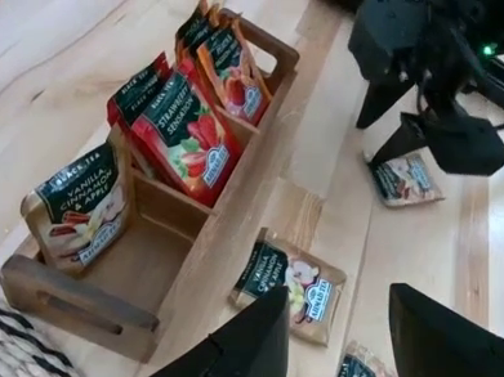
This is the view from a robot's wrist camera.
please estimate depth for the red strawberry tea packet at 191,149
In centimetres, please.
Somewhere near 25.4 centimetres.
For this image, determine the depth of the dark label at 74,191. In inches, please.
7.4 inches, roughly.
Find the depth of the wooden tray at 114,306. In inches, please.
Looks like 7.2 inches.
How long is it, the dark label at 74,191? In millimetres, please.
Approximately 40 millimetres.
